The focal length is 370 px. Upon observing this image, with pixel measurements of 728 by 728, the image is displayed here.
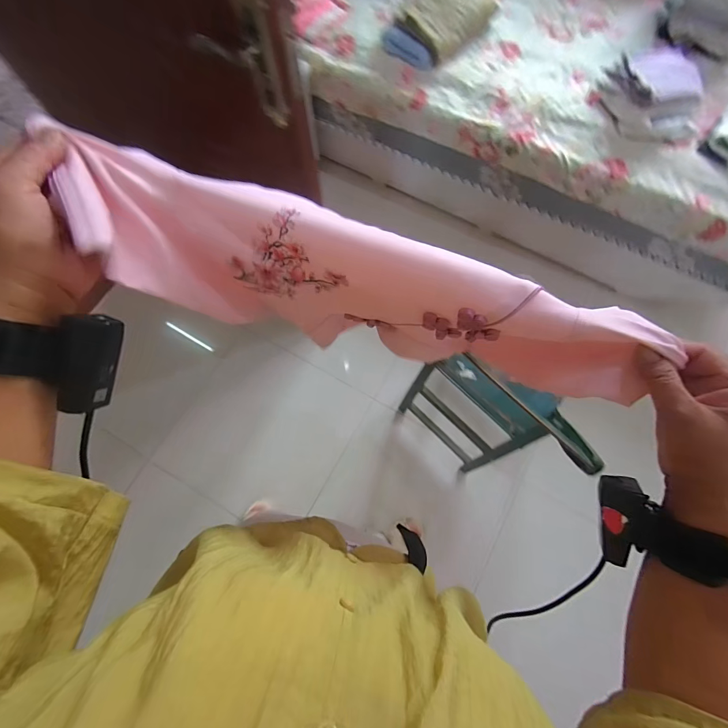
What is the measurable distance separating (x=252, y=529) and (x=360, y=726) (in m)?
0.271

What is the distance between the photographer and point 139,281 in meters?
0.301

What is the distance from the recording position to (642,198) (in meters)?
1.127

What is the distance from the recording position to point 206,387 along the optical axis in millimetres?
1384

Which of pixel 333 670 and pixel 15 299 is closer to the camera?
pixel 333 670

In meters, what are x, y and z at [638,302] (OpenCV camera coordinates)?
(1.074, -0.241, 1.439)

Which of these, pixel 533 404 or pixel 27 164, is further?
pixel 533 404

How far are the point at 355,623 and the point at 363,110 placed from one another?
60.01 inches

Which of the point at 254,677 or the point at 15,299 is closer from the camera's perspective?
the point at 254,677

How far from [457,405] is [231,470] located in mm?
855

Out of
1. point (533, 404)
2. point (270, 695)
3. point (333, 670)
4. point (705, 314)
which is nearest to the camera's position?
point (270, 695)

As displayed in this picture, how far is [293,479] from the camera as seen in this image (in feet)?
4.400

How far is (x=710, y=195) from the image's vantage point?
1.080m

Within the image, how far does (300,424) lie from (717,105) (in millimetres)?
1760

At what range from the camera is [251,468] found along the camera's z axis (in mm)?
1356

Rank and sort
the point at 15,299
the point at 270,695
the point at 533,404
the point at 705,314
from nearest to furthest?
the point at 270,695
the point at 15,299
the point at 533,404
the point at 705,314

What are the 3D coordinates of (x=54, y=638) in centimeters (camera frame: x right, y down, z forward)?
(-23.0, 20.4, 27.4)

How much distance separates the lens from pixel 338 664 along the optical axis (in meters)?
0.193

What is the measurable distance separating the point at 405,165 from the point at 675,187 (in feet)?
2.872

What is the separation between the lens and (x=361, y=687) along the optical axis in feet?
0.615

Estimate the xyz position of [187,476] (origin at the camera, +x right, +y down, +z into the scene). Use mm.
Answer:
(-618, 394, 1290)

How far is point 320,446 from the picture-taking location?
1.377 metres

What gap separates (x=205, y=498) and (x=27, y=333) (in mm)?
1195
